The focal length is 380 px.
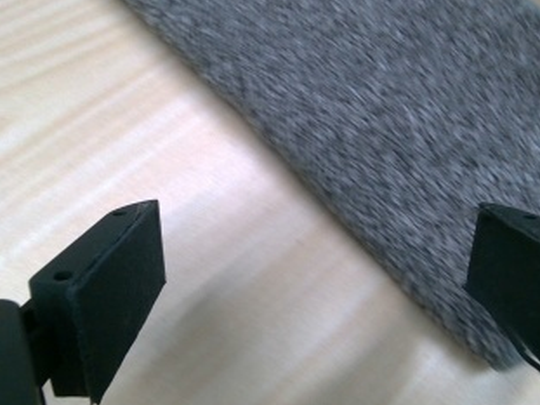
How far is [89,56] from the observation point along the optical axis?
0.156 metres

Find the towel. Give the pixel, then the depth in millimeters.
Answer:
(428, 106), 134 millimeters

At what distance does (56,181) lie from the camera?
0.431 ft

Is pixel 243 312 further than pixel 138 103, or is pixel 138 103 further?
pixel 138 103

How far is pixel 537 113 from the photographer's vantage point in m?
0.135

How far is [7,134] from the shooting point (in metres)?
0.139

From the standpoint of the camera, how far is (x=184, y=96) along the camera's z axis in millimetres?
148

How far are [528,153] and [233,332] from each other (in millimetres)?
113

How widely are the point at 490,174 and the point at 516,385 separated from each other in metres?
0.063

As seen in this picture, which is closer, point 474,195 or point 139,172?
point 474,195

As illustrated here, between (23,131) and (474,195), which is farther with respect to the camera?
(23,131)

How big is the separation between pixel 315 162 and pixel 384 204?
32mm

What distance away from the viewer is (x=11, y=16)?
165 millimetres

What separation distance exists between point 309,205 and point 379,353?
0.051 m

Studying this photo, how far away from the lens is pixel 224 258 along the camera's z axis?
0.121 m

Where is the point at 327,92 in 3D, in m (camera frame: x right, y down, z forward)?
(0.022, -0.042, 0.144)

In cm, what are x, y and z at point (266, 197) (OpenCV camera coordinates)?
(-0.1, -0.2, 13.0)

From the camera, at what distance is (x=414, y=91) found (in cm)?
13.8
